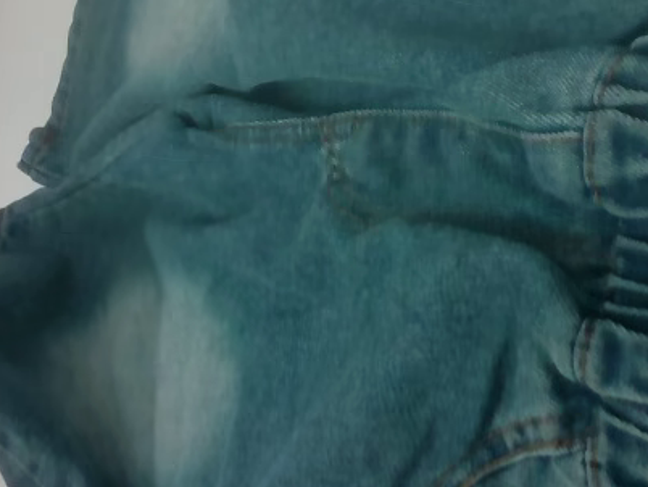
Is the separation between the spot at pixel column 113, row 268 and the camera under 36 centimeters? no
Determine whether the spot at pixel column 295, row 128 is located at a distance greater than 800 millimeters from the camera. no
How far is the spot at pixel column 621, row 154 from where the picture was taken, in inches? That's 9.3 inches.
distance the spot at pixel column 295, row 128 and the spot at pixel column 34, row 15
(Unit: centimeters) I get 40.2 centimeters.
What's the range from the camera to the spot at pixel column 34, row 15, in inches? Close to 27.6 inches.
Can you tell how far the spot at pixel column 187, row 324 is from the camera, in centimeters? Looks like 42.9 centimeters.
